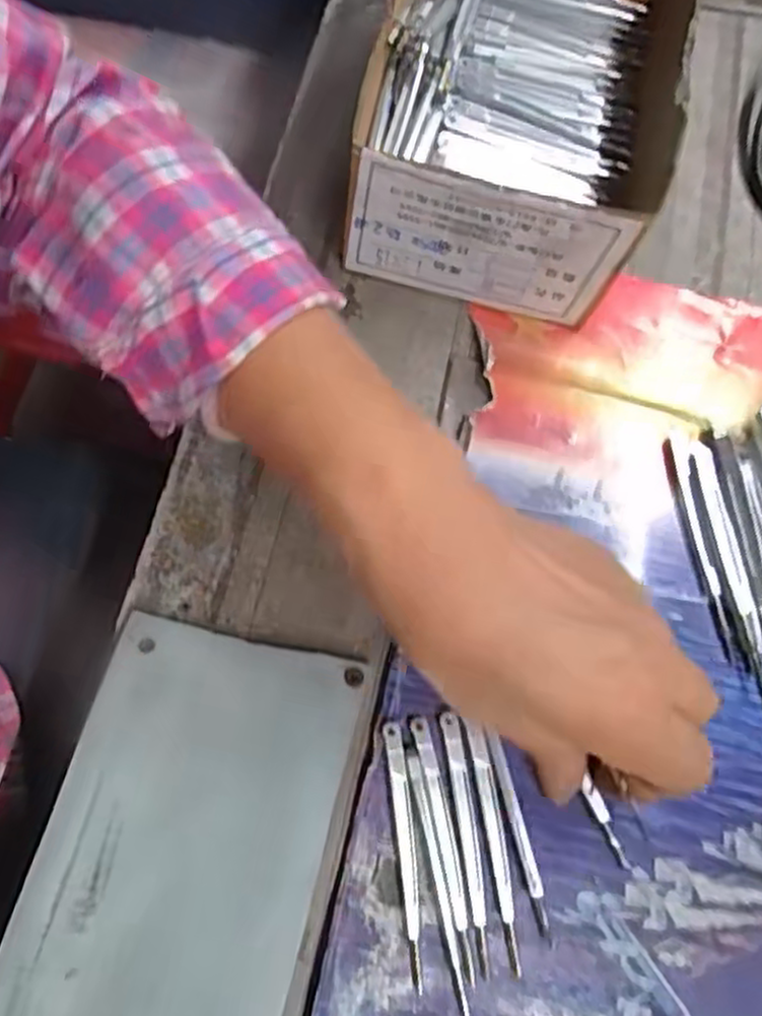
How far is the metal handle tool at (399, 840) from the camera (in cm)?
25.4
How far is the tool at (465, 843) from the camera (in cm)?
25.6
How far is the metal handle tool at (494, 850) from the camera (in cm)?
25.5
